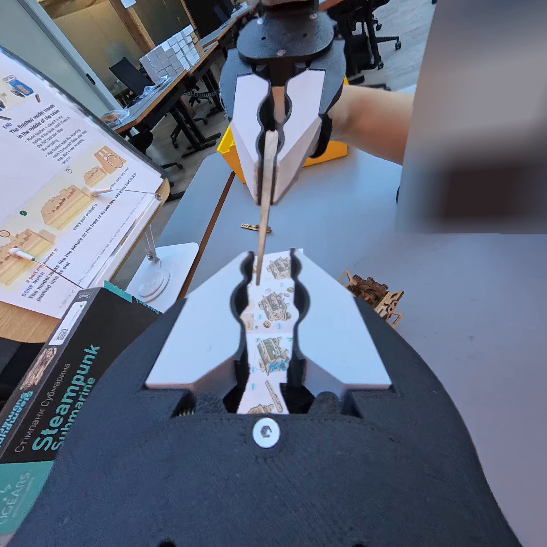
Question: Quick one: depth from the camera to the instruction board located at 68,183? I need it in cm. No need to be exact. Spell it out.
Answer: Thirty-three centimetres

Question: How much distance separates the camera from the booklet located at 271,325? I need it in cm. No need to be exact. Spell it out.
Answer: Thirty-three centimetres

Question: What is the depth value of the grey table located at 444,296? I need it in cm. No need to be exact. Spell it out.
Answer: Twenty-seven centimetres

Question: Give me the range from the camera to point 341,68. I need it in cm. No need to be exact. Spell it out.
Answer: Sixteen centimetres

